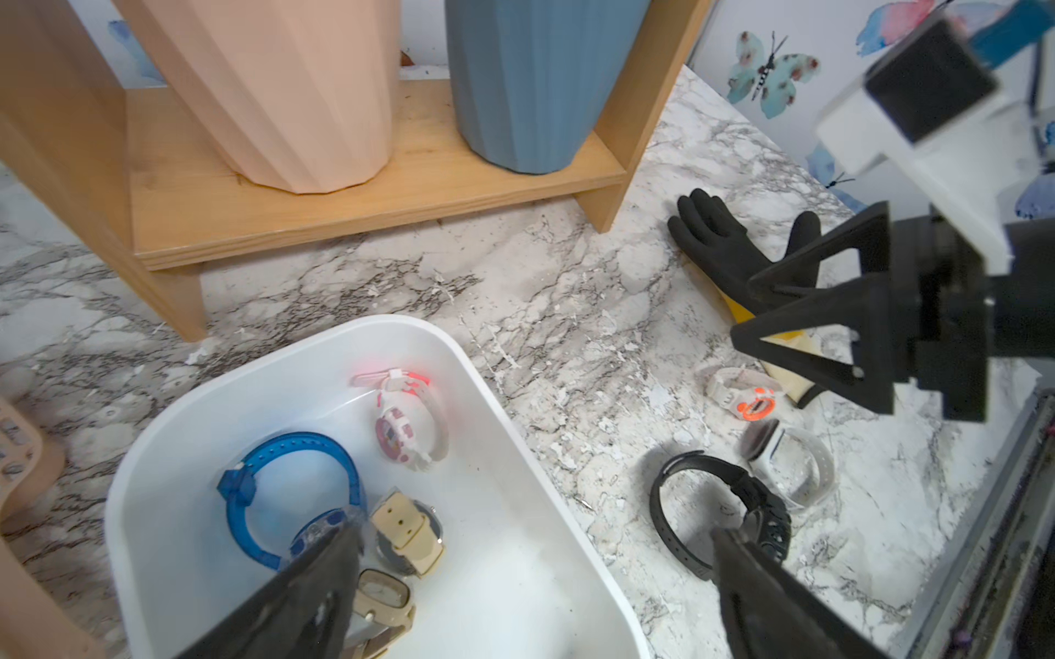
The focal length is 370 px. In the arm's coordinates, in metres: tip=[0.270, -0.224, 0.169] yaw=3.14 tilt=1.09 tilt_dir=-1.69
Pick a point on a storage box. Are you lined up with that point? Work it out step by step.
Storage box: at (435, 339)
Going straight down, the gripper lands at: (477, 581)
Offset right in the image ≈ -0.041 m
Offset up in the image ≈ 0.115 m
Image right, in the arm's axes = (cos(yaw), sin(yaw)) = (cos(3.14), sin(3.14)) = (-1.000, 0.002)
Image up, in the arm's axes = (-sin(yaw), cos(yaw)) = (-0.002, -1.000)
Move = offset right × image right + offset up × image up = -0.041 × (-1.000, 0.002) + 0.115 × (-0.002, -1.000) = (0.041, -0.115) m
Goal = tip + move = (0.270, -0.224) + (0.041, -0.115) = (0.311, -0.339) m
Distance to move = √(0.041² + (-0.115)²) = 0.122 m
Lined up (within 0.02 m)? 0.122 ≥ 0.02, so no
